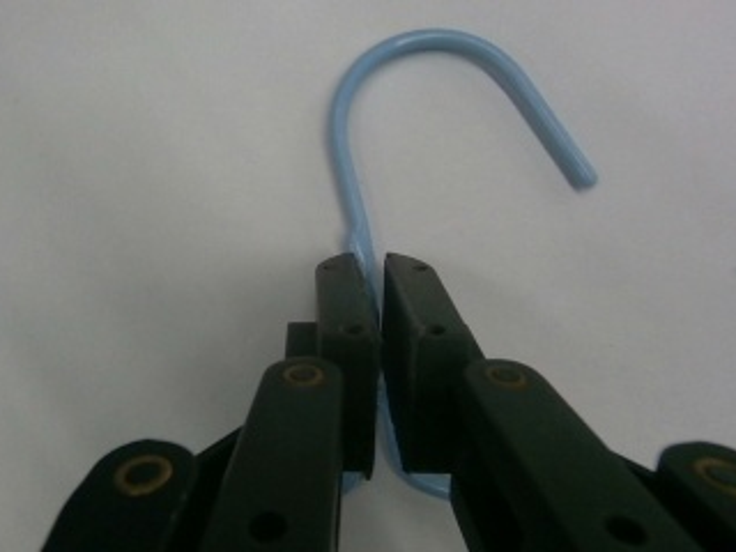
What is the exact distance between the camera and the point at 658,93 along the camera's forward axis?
0.123 m

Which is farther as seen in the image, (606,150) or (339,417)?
(606,150)

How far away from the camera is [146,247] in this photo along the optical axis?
109 mm

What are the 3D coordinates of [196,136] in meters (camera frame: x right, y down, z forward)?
(-0.040, -0.032, 0.113)

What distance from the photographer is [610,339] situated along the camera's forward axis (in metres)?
0.115

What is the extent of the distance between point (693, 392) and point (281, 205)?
0.099 meters

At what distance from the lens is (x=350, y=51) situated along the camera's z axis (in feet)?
0.388

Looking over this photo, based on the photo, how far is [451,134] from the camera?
0.118 metres

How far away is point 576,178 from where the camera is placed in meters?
0.119

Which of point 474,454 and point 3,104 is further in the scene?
point 3,104

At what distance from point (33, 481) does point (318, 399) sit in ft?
0.269

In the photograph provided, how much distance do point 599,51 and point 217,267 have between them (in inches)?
4.05

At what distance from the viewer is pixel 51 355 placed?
10.5 centimetres

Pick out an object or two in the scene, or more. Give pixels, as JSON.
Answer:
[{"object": "blue hanger", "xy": [341, 141]}]

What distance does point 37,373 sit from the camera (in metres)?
0.104

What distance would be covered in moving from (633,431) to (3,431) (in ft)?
0.451

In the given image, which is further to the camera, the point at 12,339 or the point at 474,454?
the point at 12,339

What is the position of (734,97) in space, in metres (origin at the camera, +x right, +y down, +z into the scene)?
(0.085, -0.042, 0.124)
